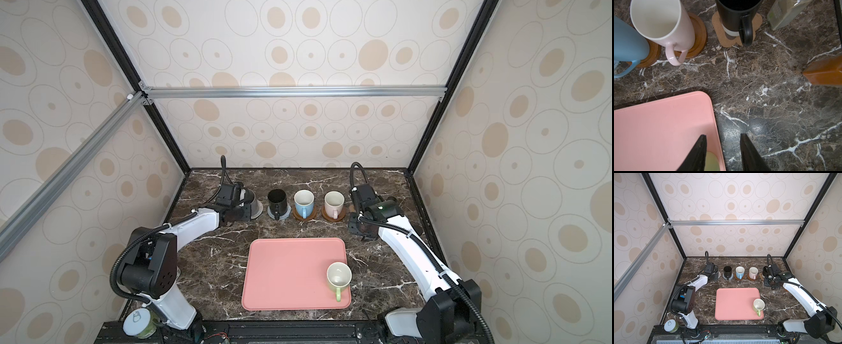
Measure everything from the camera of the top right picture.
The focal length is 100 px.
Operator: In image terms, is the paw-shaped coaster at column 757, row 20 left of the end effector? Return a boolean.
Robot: false
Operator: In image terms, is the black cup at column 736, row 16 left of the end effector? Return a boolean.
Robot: false
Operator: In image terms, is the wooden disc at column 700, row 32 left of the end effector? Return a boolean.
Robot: true
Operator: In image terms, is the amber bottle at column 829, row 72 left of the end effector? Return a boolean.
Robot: false
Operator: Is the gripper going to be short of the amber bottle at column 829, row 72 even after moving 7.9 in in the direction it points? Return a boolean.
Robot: false
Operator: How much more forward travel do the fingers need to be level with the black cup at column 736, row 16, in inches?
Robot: about 4.8 in
